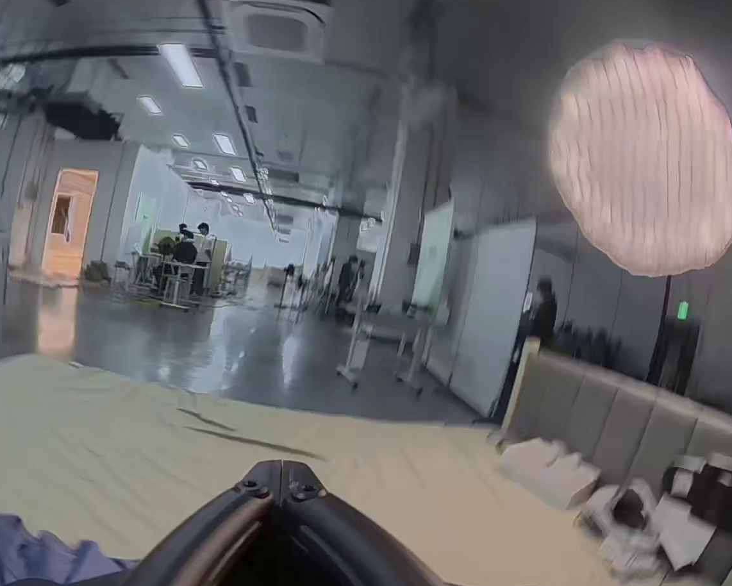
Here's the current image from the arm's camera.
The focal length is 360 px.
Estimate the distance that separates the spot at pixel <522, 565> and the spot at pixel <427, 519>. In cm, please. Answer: The distance is about 24.1 centimetres.
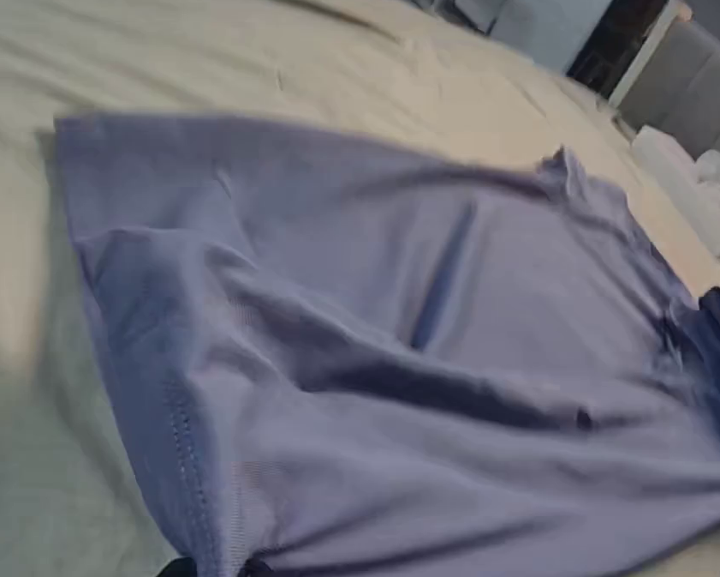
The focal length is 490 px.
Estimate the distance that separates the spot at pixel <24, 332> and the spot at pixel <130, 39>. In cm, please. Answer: The distance is about 32.3 centimetres.
